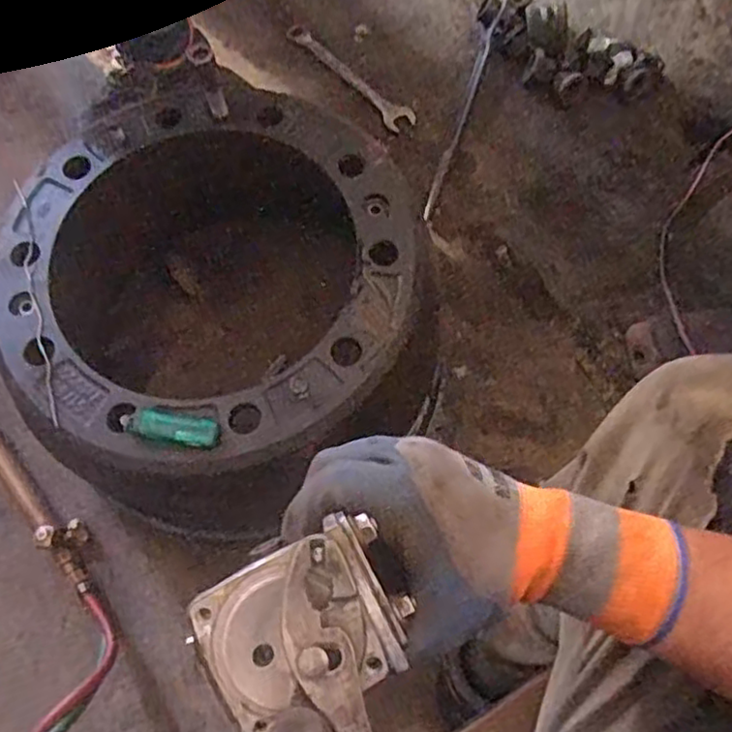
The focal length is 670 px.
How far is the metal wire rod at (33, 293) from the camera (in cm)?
60.1
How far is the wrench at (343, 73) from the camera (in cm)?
100.2
